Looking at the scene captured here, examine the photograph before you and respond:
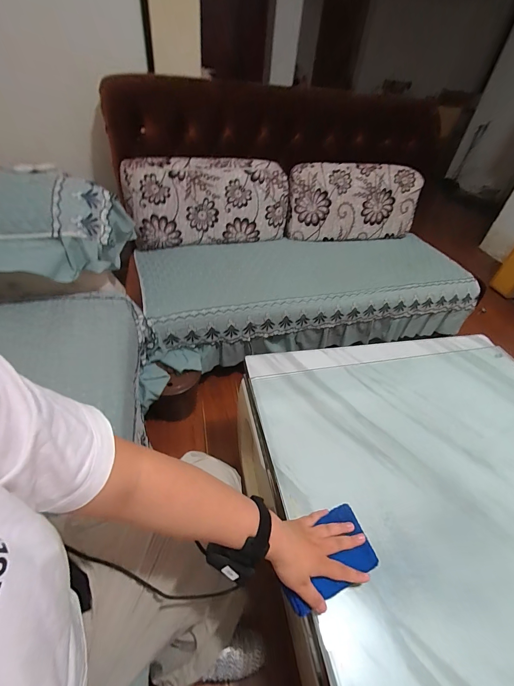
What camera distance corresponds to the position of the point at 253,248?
1469 millimetres

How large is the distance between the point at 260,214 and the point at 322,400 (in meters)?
1.000

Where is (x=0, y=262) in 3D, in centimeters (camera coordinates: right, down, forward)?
(-73.3, -23.1, 89.3)

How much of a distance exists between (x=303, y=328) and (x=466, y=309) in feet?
2.685

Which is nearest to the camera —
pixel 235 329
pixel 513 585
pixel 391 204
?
pixel 513 585

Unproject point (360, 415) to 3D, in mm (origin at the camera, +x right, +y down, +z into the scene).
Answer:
(244, 171, 735)

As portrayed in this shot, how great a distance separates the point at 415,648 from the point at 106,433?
51.5 cm

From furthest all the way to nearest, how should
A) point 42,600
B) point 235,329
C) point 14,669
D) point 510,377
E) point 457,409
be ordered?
point 235,329
point 510,377
point 457,409
point 42,600
point 14,669

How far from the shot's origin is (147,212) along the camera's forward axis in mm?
1327

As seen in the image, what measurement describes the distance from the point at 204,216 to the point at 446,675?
1468mm

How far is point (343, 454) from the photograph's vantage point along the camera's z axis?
2.155ft

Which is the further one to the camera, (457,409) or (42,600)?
(457,409)

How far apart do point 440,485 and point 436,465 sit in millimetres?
45

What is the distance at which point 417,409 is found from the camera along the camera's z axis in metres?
0.755

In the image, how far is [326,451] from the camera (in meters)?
0.659

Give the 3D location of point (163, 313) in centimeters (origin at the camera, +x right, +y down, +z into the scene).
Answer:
(-32.7, -10.4, 109.2)

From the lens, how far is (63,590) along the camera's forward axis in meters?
0.249

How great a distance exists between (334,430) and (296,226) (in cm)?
110.9

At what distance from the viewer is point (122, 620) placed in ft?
1.514

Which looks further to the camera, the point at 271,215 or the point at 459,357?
the point at 271,215

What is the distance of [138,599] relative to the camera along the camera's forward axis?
1.564 feet

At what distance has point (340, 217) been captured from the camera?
152.5 cm

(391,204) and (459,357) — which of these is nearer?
(459,357)
